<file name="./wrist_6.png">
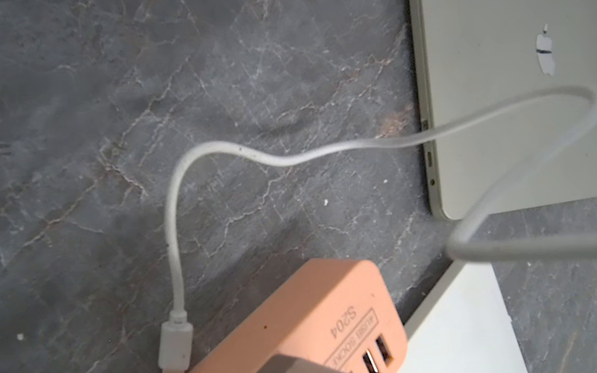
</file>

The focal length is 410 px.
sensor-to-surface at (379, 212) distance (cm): 23
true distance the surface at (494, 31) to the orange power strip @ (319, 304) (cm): 23
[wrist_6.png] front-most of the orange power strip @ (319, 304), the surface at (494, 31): orange power strip @ (319, 304)
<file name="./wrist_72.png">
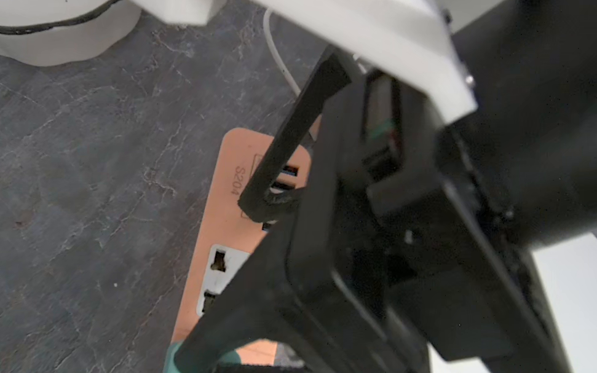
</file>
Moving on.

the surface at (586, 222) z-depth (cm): 10
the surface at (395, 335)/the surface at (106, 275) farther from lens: surface at (106, 275)
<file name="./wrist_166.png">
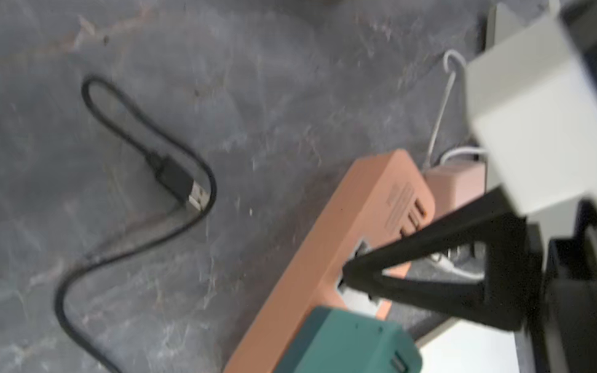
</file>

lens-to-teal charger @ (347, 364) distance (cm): 15
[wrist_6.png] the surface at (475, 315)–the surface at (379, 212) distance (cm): 9
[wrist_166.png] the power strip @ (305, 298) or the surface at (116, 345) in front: surface at (116, 345)
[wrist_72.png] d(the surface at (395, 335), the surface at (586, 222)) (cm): 5
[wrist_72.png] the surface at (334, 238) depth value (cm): 7
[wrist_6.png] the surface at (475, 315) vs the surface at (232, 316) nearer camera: surface at (232, 316)
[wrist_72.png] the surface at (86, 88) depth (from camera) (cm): 24
